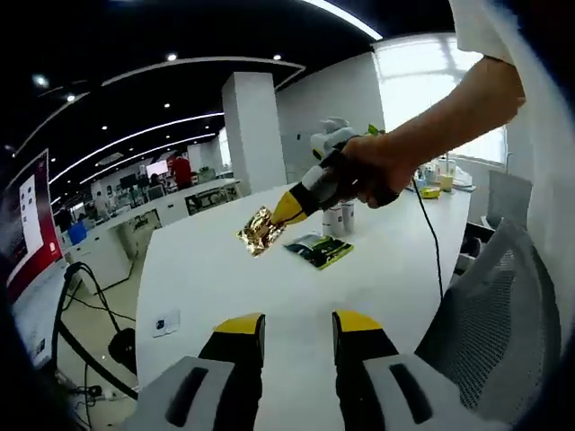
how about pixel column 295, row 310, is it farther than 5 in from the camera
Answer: yes
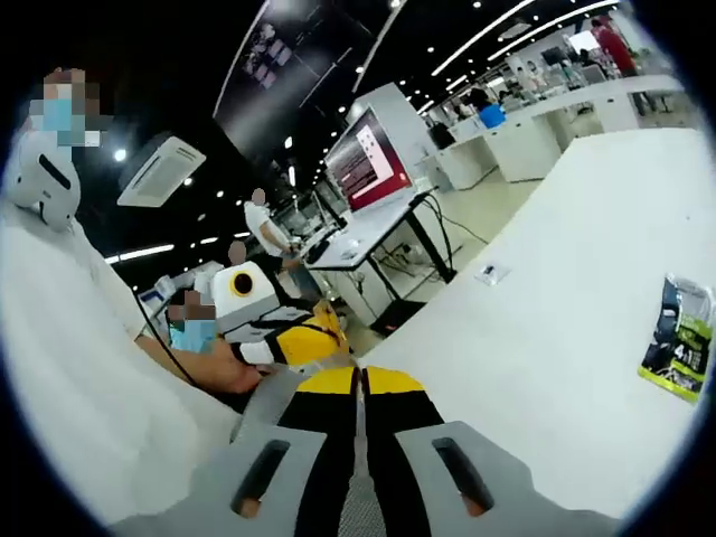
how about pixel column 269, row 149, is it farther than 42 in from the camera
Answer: no
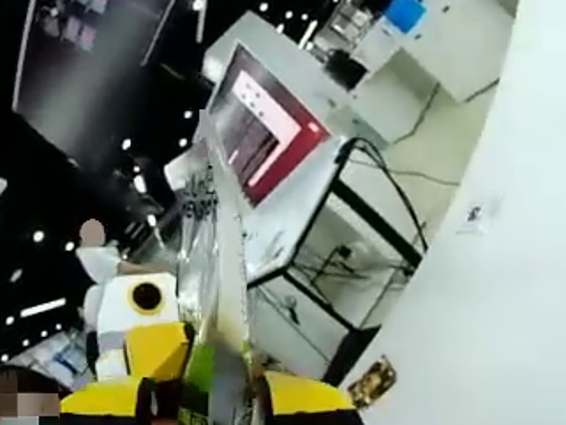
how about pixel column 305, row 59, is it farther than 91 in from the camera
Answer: yes
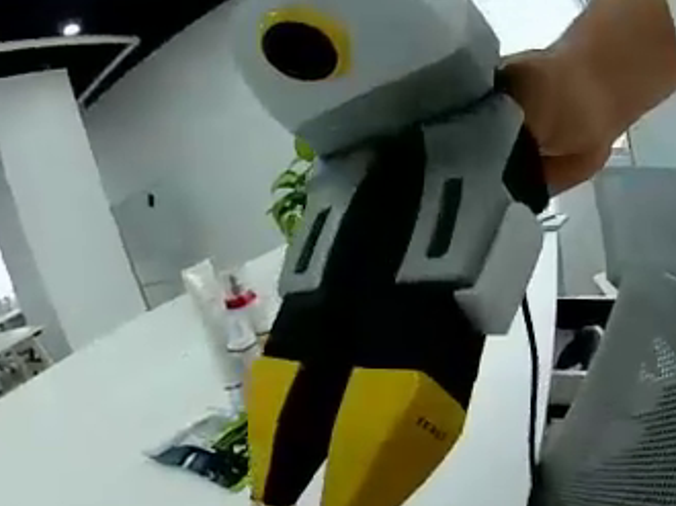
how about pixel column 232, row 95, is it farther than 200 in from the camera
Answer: no
